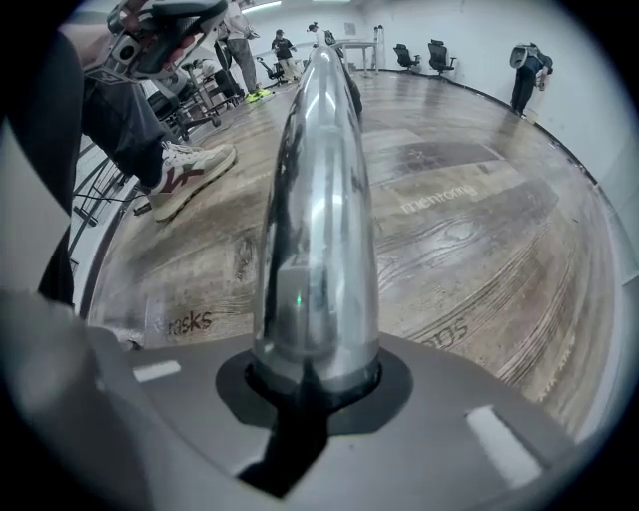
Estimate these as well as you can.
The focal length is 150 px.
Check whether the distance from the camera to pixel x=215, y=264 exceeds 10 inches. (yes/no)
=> No
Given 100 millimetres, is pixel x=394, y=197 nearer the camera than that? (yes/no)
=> No
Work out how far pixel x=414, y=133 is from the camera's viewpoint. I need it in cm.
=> 30.5 centimetres
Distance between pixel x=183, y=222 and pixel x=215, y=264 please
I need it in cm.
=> 17.3 centimetres
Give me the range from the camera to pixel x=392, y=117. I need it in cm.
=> 38.1 centimetres
